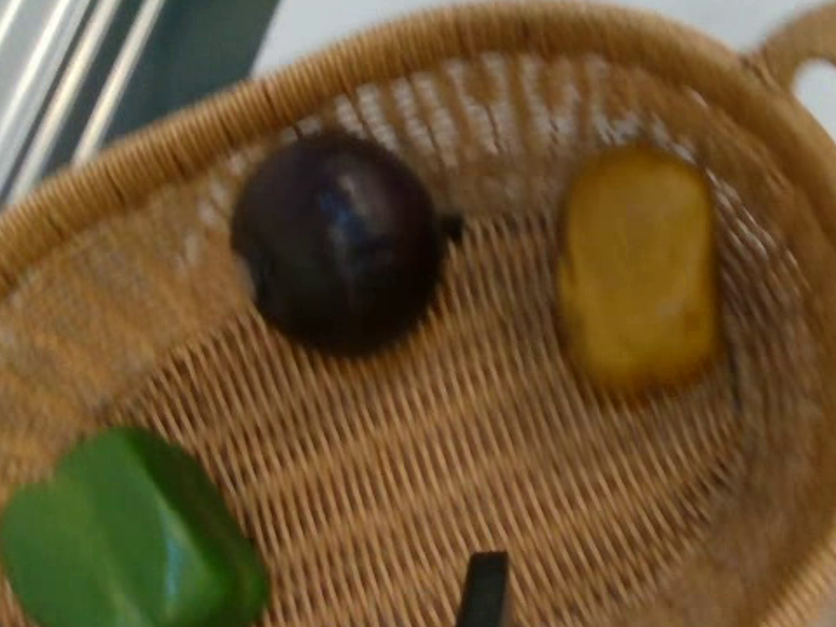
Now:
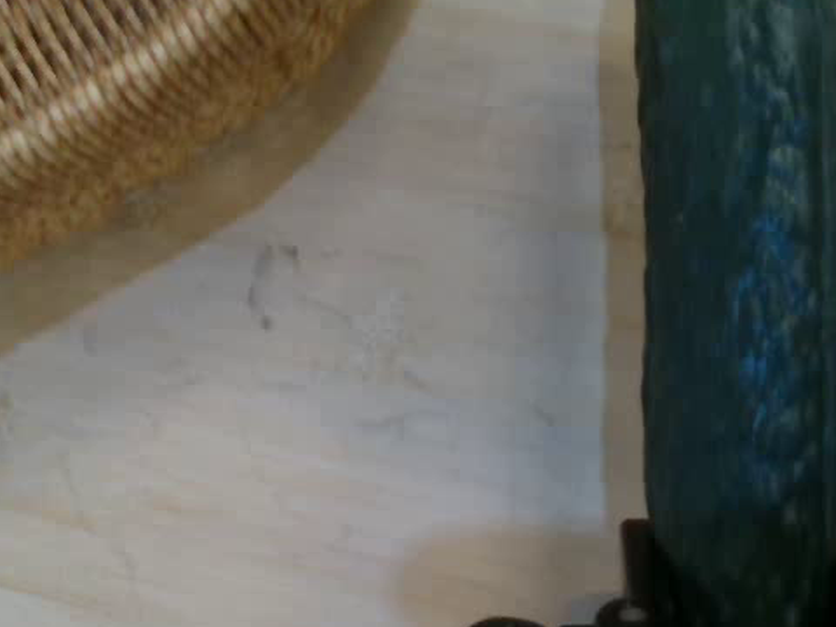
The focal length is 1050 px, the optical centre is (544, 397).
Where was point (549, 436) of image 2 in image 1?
out of view
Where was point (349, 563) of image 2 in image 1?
out of view
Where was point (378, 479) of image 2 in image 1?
out of view
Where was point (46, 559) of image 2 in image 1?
out of view
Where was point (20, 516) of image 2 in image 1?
out of view
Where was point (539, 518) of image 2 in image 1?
out of view
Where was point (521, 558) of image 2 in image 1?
out of view
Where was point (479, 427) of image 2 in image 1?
out of view
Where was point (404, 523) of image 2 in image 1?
out of view
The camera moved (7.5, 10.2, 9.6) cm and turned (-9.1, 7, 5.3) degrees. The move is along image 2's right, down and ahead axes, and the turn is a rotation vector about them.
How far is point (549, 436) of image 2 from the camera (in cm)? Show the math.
In image 1: out of view, so can't triangulate
Estimated depth: about 25.3 cm
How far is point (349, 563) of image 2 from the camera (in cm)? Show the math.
In image 1: out of view, so can't triangulate
Estimated depth: about 25.6 cm
